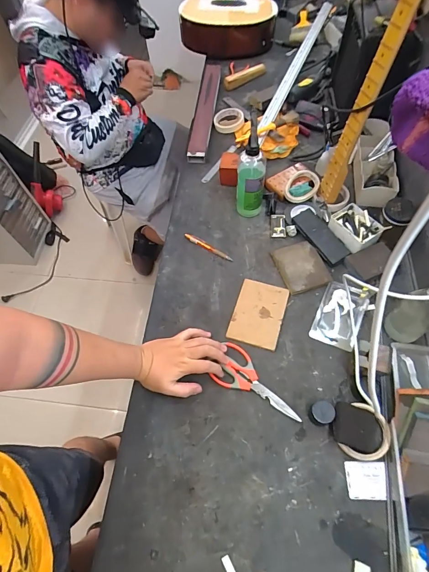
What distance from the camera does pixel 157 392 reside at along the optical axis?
62.6 centimetres

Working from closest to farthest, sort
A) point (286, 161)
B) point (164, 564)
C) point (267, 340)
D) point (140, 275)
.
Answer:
point (164, 564) < point (267, 340) < point (286, 161) < point (140, 275)

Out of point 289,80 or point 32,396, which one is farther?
point 32,396

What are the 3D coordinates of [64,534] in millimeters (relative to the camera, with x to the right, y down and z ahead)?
(-271, 448, 587)

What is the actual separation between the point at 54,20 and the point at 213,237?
2.558 feet

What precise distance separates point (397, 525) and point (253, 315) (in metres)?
0.418

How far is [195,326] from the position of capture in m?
0.697

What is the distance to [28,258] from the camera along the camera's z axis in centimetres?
170.0

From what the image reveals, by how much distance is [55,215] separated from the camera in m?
1.945

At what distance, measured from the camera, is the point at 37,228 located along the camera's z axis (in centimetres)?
179.2

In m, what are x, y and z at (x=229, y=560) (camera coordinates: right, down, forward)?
(0.023, 0.425, 0.504)

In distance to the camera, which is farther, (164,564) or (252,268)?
(252,268)

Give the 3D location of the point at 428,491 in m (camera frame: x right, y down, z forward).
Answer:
(0.330, 0.318, 0.503)

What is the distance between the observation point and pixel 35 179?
72.98 inches

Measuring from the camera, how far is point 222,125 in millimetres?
1027

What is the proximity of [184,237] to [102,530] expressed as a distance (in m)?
0.604

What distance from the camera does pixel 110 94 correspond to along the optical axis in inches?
41.27

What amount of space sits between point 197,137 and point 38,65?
0.471m

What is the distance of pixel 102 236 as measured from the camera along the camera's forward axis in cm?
191.9

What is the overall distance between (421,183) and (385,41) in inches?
11.75

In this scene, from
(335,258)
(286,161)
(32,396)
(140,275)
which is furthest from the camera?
(140,275)

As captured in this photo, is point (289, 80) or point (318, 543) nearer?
point (318, 543)

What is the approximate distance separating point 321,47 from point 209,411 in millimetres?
1274
